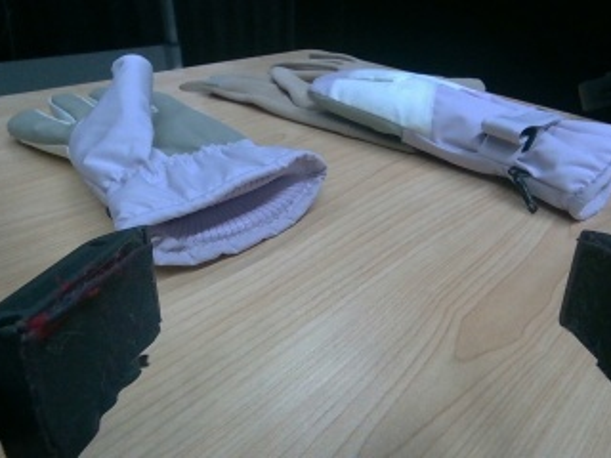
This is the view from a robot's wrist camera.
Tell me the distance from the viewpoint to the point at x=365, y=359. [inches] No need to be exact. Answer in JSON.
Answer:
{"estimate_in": 6}
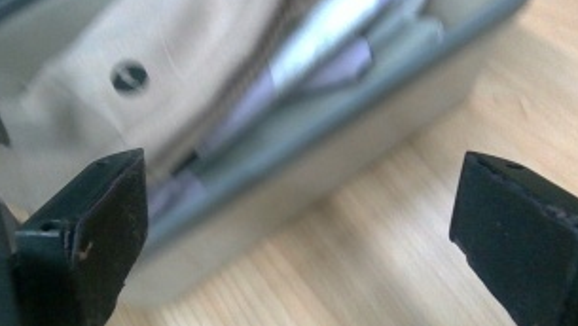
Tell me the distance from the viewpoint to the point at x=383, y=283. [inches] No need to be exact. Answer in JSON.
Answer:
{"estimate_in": 8}
